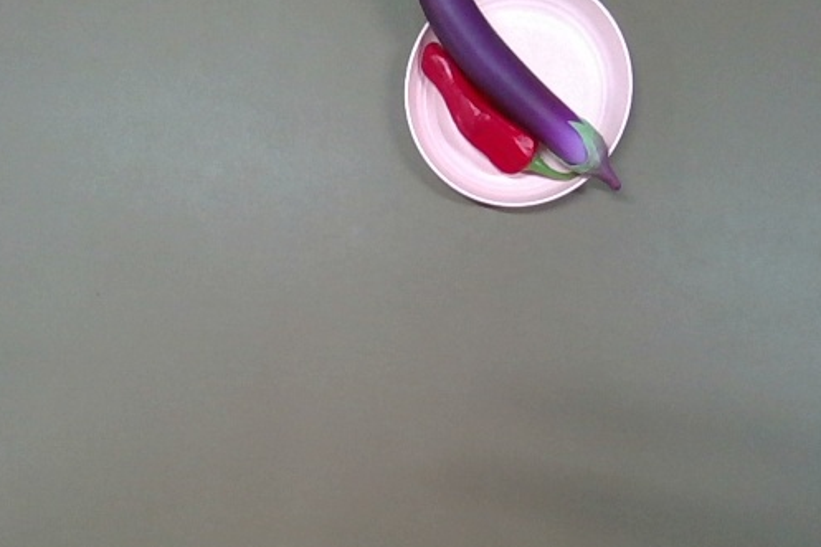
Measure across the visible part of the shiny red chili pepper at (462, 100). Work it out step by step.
Physical size: about 14.2 cm
Edges: (421, 60), (536, 172)
Apparent size = sqrt((536 - 421)^2 + (172 - 60)^2) = 161 px
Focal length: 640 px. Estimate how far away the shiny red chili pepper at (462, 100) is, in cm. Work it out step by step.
Depth = focal length * physical size / apparent size = 640 * 14.2 / 161 = 56.4 cm
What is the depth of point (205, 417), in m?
0.647
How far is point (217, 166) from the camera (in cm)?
60.9
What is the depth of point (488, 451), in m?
0.637
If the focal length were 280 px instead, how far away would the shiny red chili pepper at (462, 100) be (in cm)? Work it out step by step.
Depth = focal length * physical size / apparent size = 280 * 14.2 / 161 = 24.7 cm
